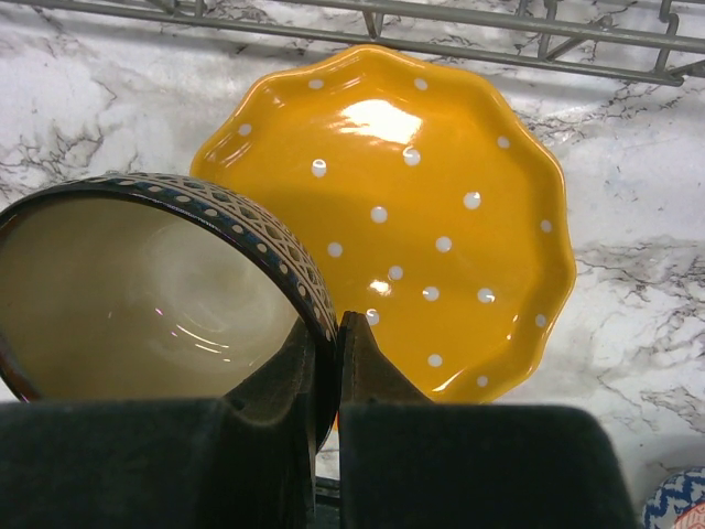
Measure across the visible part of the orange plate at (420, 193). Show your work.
Actual size ≈ 17.3 cm
Edges: (283, 73), (549, 329)
Size in pixels = √((549 - 283)² + (329 - 73)²) = 369 px
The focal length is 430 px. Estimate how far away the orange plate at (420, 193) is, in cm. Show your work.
Distance from the camera = focal length · actual size / size in pixels = 430 · 17.3 / 369 = 20.2 cm
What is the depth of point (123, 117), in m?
0.263
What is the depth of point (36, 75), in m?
0.259
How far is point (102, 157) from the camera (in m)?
0.271
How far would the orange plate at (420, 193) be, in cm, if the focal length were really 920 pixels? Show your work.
Distance from the camera = focal length · actual size / size in pixels = 920 · 17.3 / 369 = 43.1 cm
